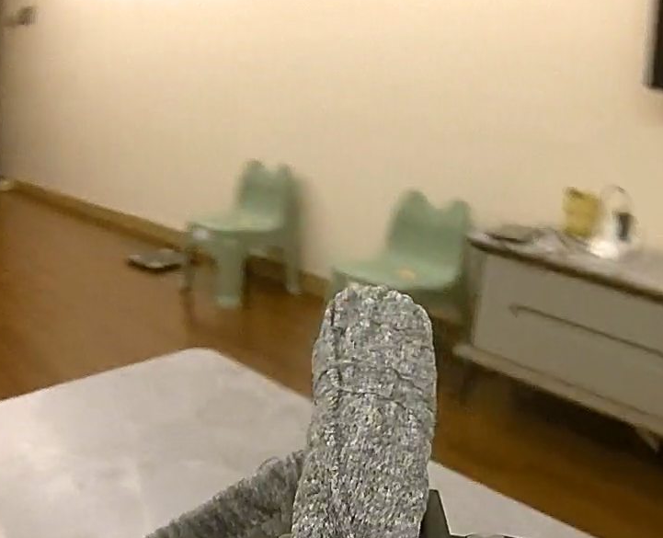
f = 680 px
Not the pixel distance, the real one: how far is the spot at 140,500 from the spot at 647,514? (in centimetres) 117.5 cm
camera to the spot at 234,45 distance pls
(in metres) 2.673 m
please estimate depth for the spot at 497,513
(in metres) 0.526 m
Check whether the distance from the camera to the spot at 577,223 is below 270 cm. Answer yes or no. Yes
